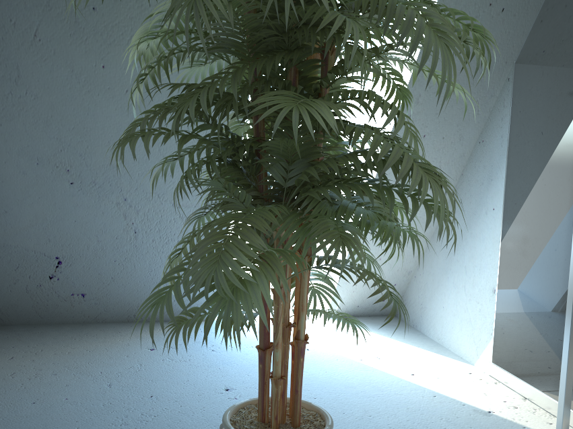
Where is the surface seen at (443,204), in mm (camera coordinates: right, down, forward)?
(276, -17, 1053)

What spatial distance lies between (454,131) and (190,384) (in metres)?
1.60

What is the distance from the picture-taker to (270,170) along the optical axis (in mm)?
1356

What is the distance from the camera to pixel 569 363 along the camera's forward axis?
2013mm

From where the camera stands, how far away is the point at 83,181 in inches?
101

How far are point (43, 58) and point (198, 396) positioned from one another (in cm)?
139

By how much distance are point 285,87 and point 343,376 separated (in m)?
1.53

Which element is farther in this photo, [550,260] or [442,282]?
[442,282]

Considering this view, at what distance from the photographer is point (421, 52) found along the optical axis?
7.96 ft

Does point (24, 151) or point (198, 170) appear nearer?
point (198, 170)

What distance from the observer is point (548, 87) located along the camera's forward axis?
2324 millimetres

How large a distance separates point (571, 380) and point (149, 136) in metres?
1.63

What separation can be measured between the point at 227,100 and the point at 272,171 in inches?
7.4

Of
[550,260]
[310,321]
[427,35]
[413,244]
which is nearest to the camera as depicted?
[427,35]

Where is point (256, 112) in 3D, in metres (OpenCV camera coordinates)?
(-0.07, -0.23, 1.33)

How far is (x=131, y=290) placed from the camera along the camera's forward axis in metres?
3.09

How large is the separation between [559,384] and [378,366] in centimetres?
77

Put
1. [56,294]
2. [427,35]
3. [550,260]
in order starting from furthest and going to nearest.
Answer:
[56,294]
[550,260]
[427,35]

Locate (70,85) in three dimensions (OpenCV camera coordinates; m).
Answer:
(-0.82, -0.49, 2.25)

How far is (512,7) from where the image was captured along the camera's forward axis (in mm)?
2359

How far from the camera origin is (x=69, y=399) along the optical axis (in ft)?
7.26

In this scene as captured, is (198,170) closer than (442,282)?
Yes

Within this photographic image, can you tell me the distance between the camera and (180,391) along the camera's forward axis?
2337mm
